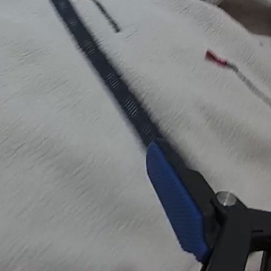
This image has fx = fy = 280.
Query: camera to pixel (10, 137) distance pls
Result: ~10.1 inches
Query: whats closer to the camera pixel (182, 120) or pixel (143, 12)
Result: pixel (182, 120)
Query: Work out which of pixel (266, 5) and pixel (108, 37) is closer to the camera.
Result: pixel (108, 37)
Query: distance camera pixel (216, 110)
Result: ~13.6 inches
Query: How far is pixel (150, 224) from where the picture was taken?
Result: ~9.8 inches
Query: need distance pixel (216, 110) to pixel (150, 224)
Result: ~6.7 inches
